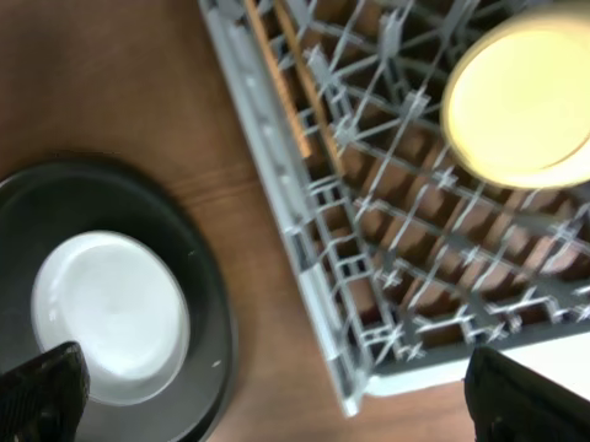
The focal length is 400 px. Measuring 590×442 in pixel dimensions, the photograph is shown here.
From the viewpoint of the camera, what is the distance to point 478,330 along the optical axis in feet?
1.137

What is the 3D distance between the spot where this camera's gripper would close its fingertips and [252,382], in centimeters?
34.1

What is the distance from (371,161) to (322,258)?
0.096m

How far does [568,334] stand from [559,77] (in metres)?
0.205

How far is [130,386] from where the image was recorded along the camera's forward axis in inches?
17.05

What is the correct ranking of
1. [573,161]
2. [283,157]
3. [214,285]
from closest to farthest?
[573,161] → [283,157] → [214,285]

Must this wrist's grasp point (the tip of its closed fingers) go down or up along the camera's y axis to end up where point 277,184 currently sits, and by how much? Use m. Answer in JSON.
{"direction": "up", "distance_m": 0.059}

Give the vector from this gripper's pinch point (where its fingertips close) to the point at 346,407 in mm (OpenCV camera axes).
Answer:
(41, 97, 188)

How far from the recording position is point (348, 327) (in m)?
0.361

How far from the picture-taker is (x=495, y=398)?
85 millimetres

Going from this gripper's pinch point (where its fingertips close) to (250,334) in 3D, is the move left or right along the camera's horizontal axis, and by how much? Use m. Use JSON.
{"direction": "left", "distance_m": 0.041}

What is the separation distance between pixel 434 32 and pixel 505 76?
10.1 centimetres

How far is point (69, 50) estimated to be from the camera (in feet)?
1.327

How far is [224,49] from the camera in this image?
26.7 cm

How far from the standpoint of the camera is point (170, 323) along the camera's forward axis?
0.415 metres

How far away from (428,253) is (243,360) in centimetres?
21.0

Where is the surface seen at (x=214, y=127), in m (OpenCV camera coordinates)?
(-0.078, -0.091, 0.382)

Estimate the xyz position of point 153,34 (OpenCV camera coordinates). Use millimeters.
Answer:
(-140, -184, 384)

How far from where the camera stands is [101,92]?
0.402 metres

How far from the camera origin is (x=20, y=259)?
17.46 inches

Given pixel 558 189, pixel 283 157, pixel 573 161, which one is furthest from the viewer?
pixel 558 189

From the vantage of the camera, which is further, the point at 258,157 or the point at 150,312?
the point at 150,312

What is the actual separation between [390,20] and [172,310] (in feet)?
1.086

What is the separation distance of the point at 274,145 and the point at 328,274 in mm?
134

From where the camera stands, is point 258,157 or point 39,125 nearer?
point 258,157

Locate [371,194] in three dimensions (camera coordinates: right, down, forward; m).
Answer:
(0.066, -0.023, 0.352)

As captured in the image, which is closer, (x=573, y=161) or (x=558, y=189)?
(x=573, y=161)
